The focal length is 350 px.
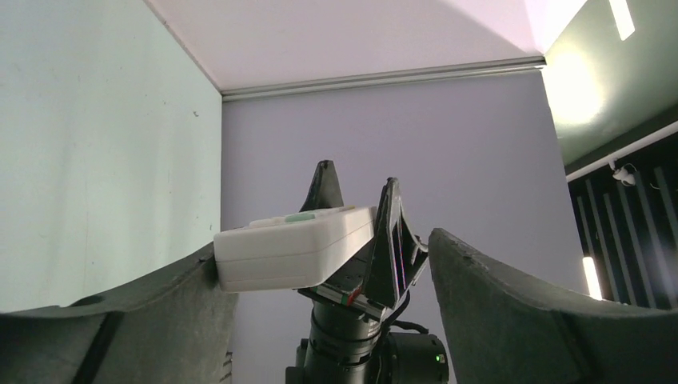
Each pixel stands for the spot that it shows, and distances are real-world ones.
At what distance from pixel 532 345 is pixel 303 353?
0.318 meters

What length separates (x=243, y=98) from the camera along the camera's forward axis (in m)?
1.038

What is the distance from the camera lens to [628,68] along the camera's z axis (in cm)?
165.1

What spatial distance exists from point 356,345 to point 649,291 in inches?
101.78

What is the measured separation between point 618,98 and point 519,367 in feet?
7.779

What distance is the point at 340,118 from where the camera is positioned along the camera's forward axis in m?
1.017

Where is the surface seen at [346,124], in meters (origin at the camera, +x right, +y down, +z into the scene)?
(0.014, -0.200, 1.011)

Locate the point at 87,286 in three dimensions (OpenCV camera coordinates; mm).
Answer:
(-341, 126, 456)

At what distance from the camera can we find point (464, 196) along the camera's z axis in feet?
3.073

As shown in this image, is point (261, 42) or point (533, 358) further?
point (261, 42)

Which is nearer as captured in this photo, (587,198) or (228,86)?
(228,86)

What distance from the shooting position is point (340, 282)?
238 mm

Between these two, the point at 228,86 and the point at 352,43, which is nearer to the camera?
the point at 352,43

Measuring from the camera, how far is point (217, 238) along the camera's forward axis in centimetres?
10.7

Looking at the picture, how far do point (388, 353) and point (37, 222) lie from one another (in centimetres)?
41.9

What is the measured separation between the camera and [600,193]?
237.6cm

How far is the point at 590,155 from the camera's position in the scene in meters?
2.292

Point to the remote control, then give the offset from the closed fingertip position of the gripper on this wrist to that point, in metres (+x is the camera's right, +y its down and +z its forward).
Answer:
(292, 252), offset (-0.013, -0.002, -0.050)
